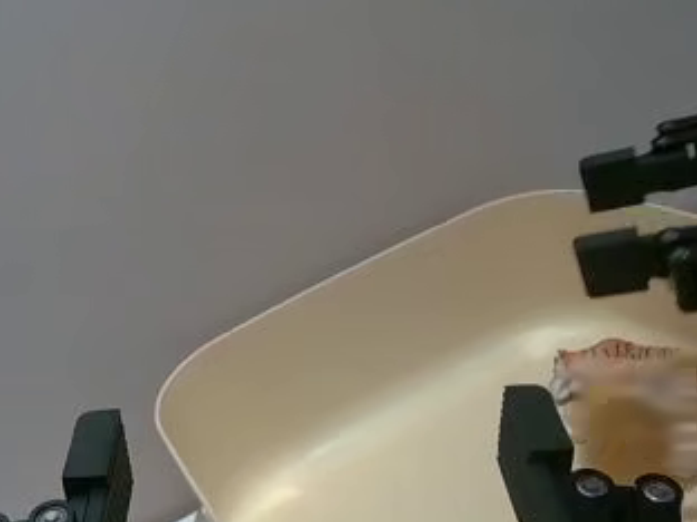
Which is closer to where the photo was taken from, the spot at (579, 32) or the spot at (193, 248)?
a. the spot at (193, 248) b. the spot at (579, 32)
a
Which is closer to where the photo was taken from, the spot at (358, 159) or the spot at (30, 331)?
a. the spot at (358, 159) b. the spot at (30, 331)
b
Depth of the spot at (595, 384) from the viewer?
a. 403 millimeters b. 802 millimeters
a
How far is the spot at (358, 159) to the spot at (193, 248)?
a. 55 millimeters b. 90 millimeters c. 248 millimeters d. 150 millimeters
b
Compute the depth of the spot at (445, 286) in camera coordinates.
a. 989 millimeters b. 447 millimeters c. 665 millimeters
b
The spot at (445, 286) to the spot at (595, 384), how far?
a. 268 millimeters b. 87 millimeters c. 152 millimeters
b
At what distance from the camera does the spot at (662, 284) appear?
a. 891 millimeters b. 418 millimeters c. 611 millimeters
b
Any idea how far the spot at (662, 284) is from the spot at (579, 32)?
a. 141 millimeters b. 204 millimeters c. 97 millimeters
a
